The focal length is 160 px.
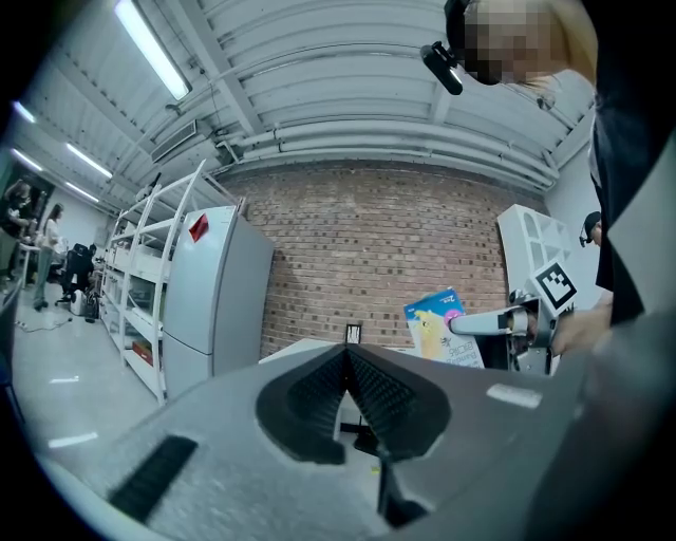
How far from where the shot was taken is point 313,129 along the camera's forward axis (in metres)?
1.168

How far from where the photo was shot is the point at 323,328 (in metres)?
1.182

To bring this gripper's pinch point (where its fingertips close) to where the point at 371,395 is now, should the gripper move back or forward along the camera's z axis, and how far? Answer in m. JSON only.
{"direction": "back", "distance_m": 0.038}

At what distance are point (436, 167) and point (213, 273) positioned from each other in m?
2.179

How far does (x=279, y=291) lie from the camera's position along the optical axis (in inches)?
50.68

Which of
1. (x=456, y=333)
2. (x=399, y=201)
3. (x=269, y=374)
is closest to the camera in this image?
(x=269, y=374)

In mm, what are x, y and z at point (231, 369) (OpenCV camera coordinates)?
(-700, 650, 794)

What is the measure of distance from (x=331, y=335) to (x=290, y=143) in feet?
6.113

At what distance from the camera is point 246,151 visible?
1.407 metres

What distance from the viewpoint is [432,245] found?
1.235 meters

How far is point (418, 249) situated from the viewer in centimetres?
123.9

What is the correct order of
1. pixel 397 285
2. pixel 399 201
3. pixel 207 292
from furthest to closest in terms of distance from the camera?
1. pixel 399 201
2. pixel 397 285
3. pixel 207 292

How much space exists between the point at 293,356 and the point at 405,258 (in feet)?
4.199

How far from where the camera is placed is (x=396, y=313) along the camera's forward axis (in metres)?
1.149

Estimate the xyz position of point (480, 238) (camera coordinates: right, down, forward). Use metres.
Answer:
(1.291, -0.274, 1.200)

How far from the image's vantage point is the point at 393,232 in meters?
1.297

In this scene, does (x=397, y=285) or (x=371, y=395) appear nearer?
(x=371, y=395)

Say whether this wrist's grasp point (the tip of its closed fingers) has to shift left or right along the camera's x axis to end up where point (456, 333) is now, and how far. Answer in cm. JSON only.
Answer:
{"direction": "right", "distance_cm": 16.3}

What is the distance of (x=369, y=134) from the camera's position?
1.247 metres

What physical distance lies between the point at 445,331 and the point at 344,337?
41.18 inches

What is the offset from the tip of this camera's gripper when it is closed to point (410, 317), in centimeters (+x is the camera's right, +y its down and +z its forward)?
(10.3, 2.8, 13.0)

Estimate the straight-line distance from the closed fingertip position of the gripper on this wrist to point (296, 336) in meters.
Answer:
1.244

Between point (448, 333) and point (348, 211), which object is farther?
point (348, 211)

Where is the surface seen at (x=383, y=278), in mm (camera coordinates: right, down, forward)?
(331, 85, 1220)

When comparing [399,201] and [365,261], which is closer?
[365,261]

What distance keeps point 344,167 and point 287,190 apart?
0.648 metres

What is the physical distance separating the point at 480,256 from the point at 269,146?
2347mm
